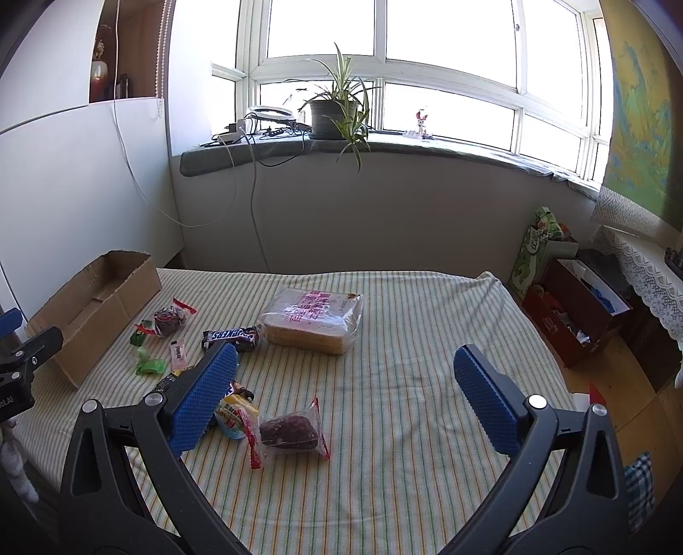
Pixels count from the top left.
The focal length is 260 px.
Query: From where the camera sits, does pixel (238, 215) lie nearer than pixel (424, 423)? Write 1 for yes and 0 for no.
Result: 0
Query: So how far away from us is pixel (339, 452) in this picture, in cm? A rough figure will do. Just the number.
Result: 19
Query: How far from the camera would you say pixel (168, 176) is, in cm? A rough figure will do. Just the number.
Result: 65
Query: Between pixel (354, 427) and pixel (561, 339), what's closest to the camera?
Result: pixel (354, 427)
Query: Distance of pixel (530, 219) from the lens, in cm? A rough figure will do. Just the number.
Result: 71
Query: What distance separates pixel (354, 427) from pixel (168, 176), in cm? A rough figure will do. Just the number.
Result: 83
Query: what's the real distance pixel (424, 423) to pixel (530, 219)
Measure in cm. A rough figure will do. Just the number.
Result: 81
